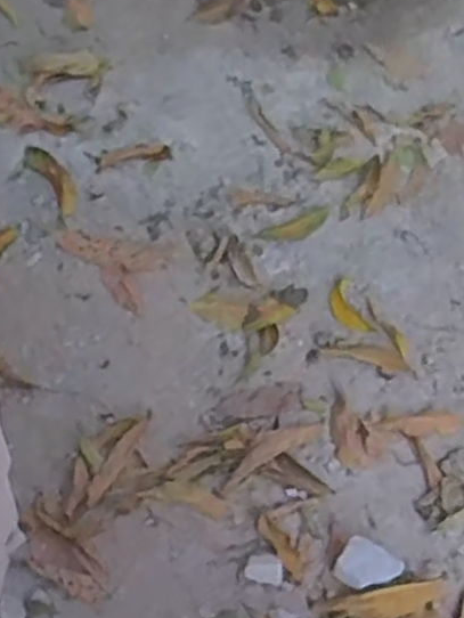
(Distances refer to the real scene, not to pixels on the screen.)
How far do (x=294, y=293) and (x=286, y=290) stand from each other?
19 millimetres

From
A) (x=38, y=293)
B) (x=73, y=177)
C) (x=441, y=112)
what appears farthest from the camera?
(x=441, y=112)

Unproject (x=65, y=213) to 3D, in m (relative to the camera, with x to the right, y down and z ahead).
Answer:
(-0.362, -0.205, 1.945)

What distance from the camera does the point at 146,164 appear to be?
2042mm

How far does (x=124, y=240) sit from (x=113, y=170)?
20.0 cm

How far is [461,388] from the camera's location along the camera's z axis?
171.2 cm

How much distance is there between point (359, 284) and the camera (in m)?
1.869

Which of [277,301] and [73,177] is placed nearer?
[277,301]

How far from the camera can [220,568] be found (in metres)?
1.458

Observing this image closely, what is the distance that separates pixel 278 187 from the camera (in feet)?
6.666

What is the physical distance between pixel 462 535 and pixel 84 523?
2.206ft

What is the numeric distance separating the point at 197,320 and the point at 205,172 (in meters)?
0.410

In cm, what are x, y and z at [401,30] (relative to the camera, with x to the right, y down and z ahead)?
(45.3, -73.8, 236.3)

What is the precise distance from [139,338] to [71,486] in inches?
14.07

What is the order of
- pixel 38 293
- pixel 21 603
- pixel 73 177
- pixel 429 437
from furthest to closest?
pixel 73 177 → pixel 38 293 → pixel 429 437 → pixel 21 603

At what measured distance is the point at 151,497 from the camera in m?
1.531

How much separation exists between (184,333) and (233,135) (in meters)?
0.579

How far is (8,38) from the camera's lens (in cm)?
225.6

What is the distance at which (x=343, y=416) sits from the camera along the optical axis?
5.447 ft

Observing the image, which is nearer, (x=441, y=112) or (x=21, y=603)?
(x=21, y=603)

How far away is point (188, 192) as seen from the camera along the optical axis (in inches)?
79.00

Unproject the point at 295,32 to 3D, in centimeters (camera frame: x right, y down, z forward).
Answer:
(17.0, -72.3, 235.0)

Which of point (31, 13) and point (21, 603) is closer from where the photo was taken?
point (21, 603)
